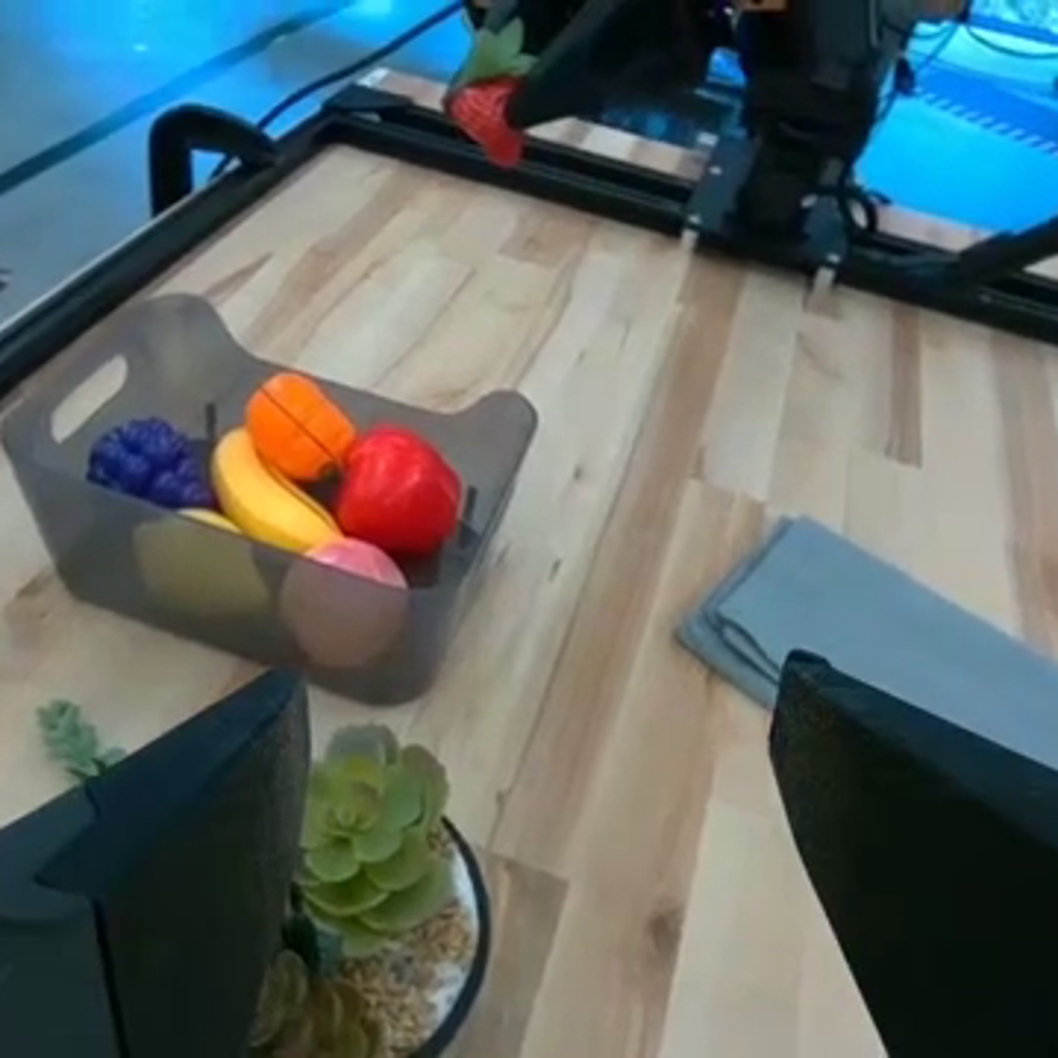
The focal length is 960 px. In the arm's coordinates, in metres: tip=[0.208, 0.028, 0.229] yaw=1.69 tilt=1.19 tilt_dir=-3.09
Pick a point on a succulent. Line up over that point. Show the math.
Succulent: pixel (374, 839)
Going straight down, the gripper lands: below the image
Error right in the image ≈ -0.005 m
Error up in the image ≈ 0.077 m
Image right, in the arm's axes = (cos(yaw), sin(yaw)) = (cos(1.69), sin(1.69)) = (-0.119, 0.993)
Image up, in the arm's axes = (-sin(yaw), cos(yaw)) = (-0.993, -0.119)
Move = error right × image right + error up × image up = -0.005 × (-0.119, 0.993) + 0.077 × (-0.993, -0.119) = (-0.076, -0.014) m
New position = tip + move = (0.208, 0.028) + (-0.076, -0.014) = (0.132, 0.014) m
Distance to move = √((-0.076)² + (-0.014)²) = 0.077 m
Lined up already (within 0.02 m)? 0.077 ≥ 0.02, so no
